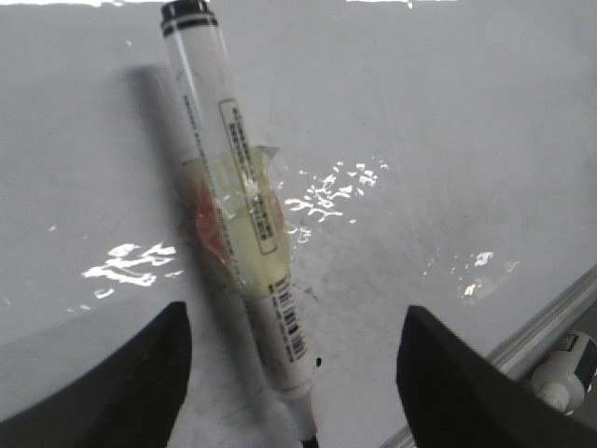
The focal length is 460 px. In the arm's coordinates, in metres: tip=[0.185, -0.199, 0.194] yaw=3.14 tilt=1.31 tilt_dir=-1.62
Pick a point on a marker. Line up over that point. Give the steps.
Marker: pixel (241, 229)
Going straight down, the gripper lands at: (261, 442)
Error right in the picture ≈ -0.019 m
Error up in the picture ≈ 0.025 m
Picture right, in the arm's axes = (cos(yaw), sin(yaw)) = (cos(3.14), sin(3.14)) = (-1.000, 0.002)
Picture up, in the arm's axes = (-sin(yaw), cos(yaw)) = (-0.002, -1.000)
Move = error right × picture right + error up × picture up = -0.019 × (-1.000, 0.002) + 0.025 × (-0.002, -1.000) = (0.019, -0.025) m
Goal = tip + move = (0.185, -0.199) + (0.019, -0.025) = (0.204, -0.224) m
Length of the move = √(0.019² + (-0.025)²) = 0.031 m
Lined up before moving (within 0.02 m)? 0.031 ≥ 0.02, so no
